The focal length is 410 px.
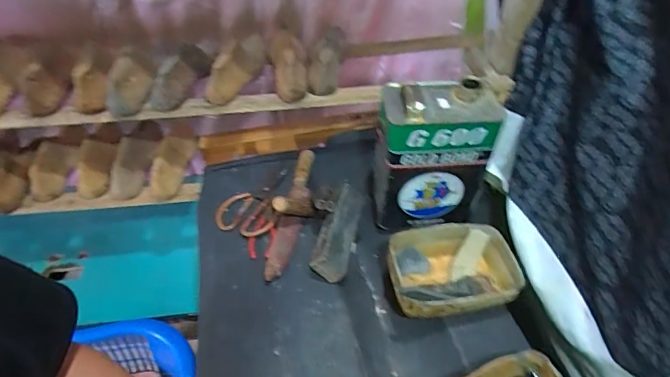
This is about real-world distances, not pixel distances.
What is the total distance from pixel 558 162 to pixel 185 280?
32.83 inches

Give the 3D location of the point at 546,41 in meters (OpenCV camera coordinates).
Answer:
(0.363, -0.254, 0.709)

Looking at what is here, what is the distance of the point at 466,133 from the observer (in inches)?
23.17

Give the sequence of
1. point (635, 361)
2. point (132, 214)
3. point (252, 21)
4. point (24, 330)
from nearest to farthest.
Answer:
point (24, 330) < point (635, 361) < point (252, 21) < point (132, 214)

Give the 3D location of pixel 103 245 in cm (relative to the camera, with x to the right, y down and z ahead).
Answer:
(-57.6, 14.0, 100.8)

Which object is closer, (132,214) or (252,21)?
(252,21)

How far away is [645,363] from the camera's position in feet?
1.948

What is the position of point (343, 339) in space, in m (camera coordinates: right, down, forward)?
(0.012, 0.219, 0.607)

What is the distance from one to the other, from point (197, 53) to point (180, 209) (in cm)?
46.8

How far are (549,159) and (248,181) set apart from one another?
574mm

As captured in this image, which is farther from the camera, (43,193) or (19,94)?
(43,193)

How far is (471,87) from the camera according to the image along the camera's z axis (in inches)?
24.53

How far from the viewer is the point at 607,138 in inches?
25.88

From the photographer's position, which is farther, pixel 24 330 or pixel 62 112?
pixel 62 112

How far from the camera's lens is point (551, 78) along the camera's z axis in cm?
72.6

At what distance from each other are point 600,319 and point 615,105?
12.96 inches

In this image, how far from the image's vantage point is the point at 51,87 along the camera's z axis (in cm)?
65.1

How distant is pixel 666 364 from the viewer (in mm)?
567

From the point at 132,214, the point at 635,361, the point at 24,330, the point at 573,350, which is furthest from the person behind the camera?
the point at 132,214

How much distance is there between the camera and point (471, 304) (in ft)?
1.904

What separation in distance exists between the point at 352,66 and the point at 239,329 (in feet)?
2.765

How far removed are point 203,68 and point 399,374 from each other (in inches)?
23.36

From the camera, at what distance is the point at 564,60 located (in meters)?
0.712
